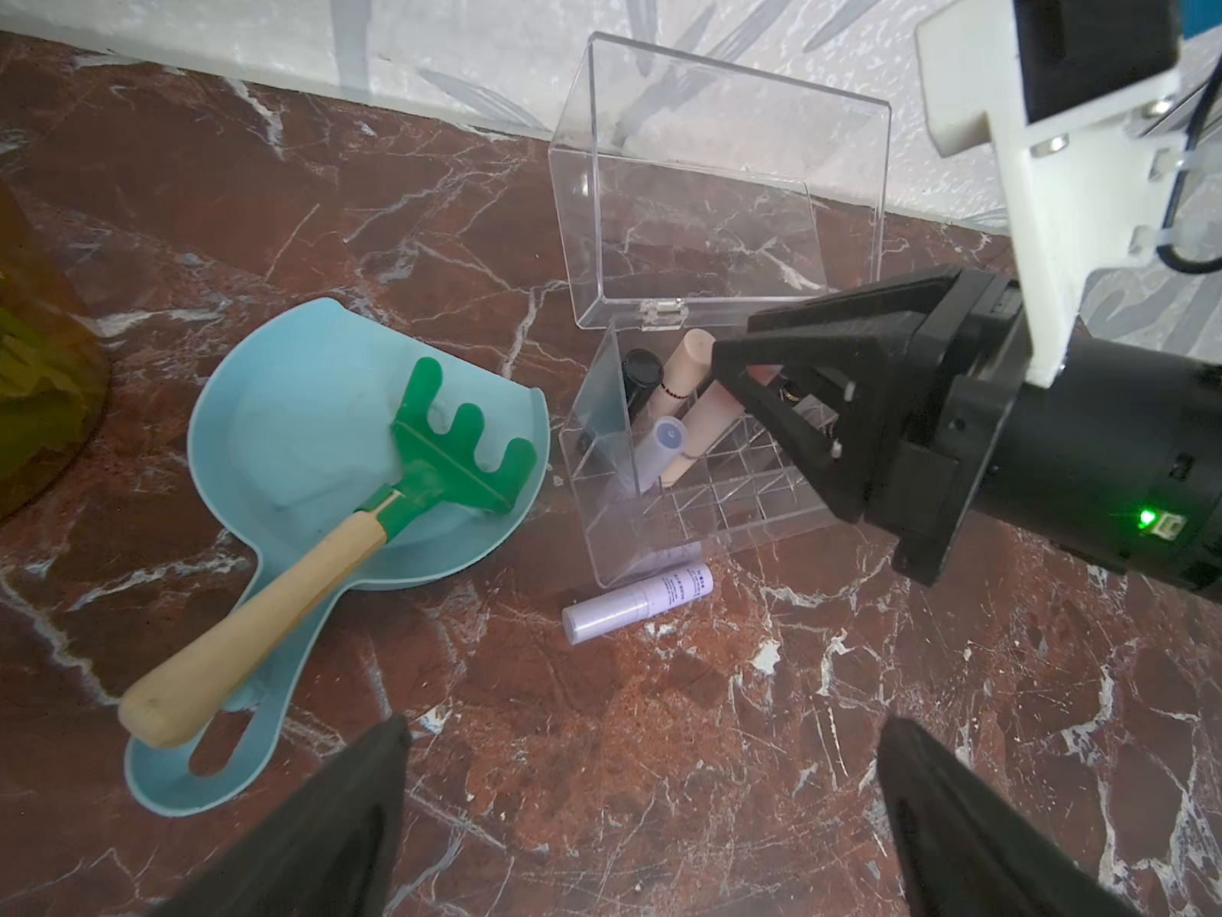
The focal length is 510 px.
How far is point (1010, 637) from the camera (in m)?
0.364
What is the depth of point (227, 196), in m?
0.281
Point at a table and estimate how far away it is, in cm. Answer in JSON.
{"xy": [781, 754], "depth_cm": 26.9}
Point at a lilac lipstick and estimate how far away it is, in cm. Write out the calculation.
Position in the image: (640, 601)
Opposite edges: (564, 628), (712, 576)
Size in pixels = √((712 − 564)² + (628 − 576)²) = 157 px
Physical size ≈ 8.2 cm
Depth = focal length × physical size / size in pixels = 510 × 8.2 / 157 = 26.6 cm
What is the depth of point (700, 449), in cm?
24.7
